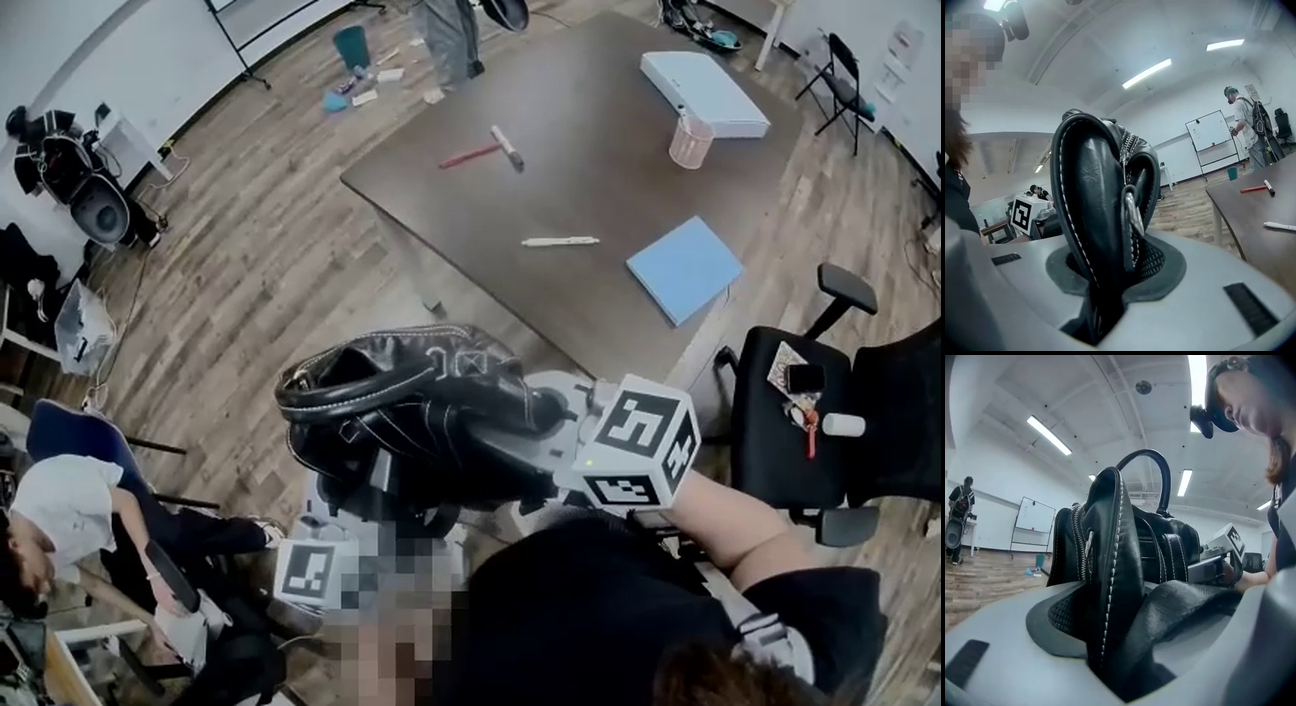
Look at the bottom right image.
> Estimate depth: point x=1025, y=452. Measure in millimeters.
1826mm.
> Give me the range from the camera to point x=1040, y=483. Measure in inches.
99in.
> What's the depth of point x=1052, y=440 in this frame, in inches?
58in.
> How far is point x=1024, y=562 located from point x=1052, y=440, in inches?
115in.
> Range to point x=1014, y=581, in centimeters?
107cm.
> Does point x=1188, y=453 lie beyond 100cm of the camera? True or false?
True.
